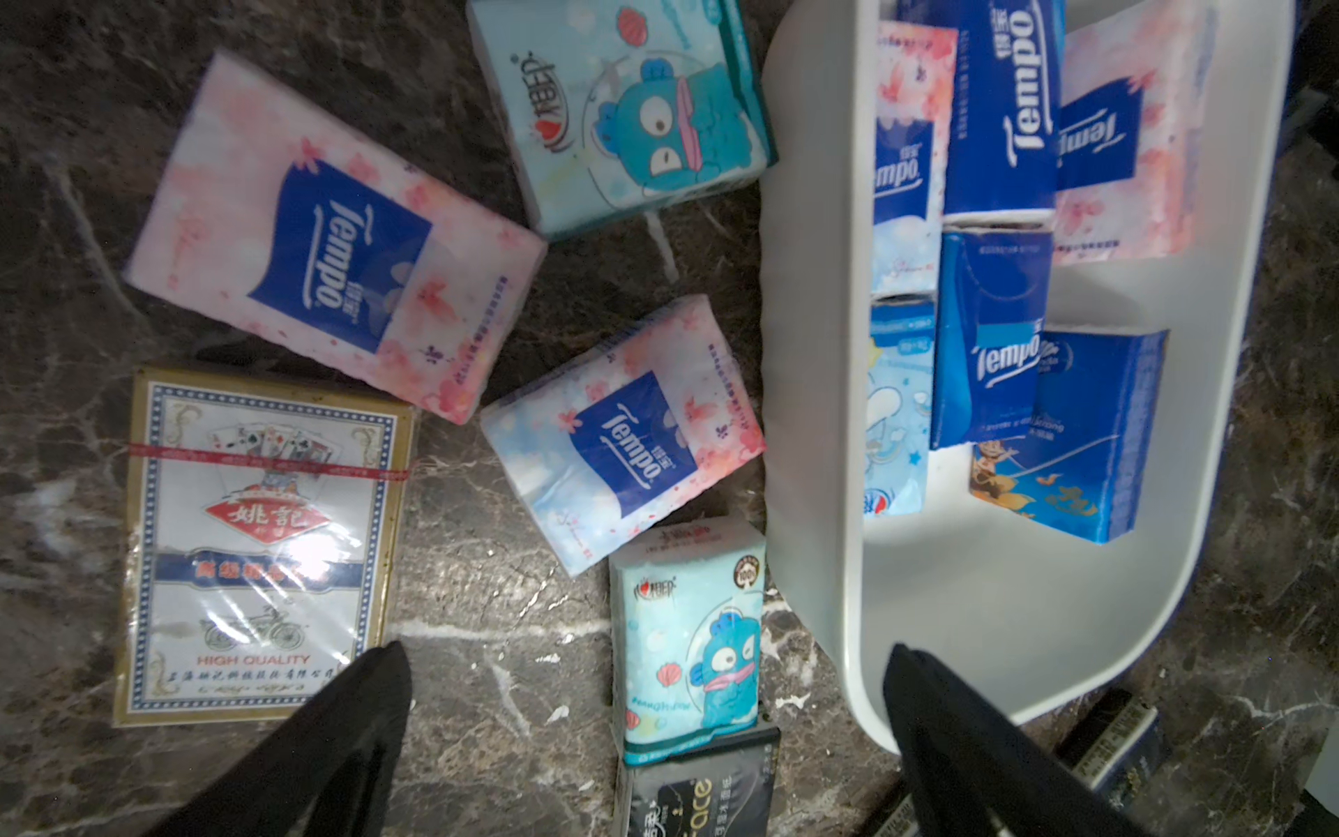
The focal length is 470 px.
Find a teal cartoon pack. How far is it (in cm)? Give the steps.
Position in the image: (625, 85)
Endpoints: (503, 121), (750, 56)
Size in the image = sqrt((750 - 503)**2 + (121 - 56)**2) = 255 px
Real size ~ 7.0 cm
Depth = focal length * real size / size in the image = 470 * 7.0 / 255 = 12.9 cm
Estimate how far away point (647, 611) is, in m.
0.149
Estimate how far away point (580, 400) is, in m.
0.131
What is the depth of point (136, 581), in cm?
11.5
